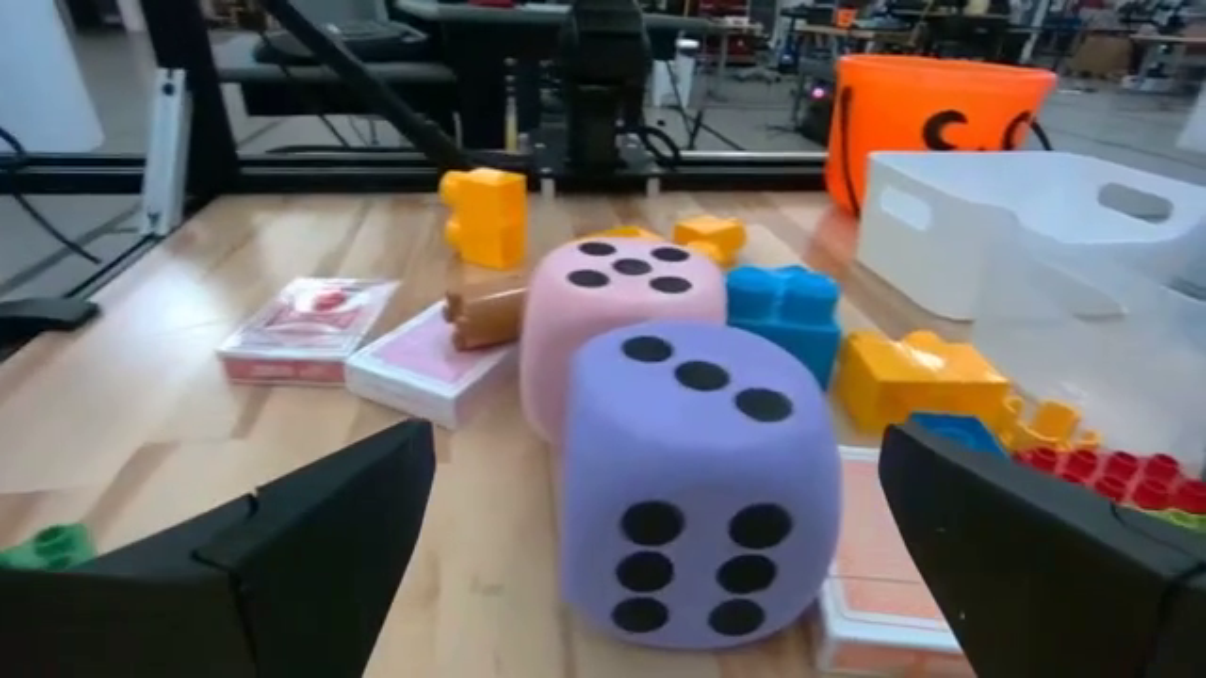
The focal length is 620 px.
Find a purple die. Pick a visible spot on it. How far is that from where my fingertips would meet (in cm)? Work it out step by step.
Where the fingertips would meet: pixel (663, 446), depth ≈ 10.9 cm
Purple die: pixel (701, 488), depth ≈ 15.9 cm
Forward = object depth − fingertip depth = 15.9 − 10.9 = 5.0 cm
Right of the fingertips ≈ 1.5 cm
Down from the fingertips ≈ 2.0 cm
Straight-line distance = √(forward² + right² + down²) = √(5.0² + 1.5² + 2.0²) = 5.6 cm
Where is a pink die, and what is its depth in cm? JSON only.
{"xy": [609, 283], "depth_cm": 24.8}
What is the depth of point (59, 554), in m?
0.190
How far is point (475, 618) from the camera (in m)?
0.200
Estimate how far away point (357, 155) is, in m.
0.628
